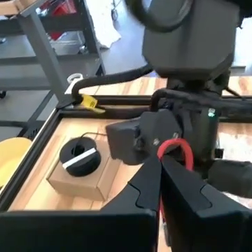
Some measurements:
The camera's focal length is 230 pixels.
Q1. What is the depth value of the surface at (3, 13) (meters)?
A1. 0.947 m.

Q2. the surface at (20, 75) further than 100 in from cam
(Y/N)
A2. N.

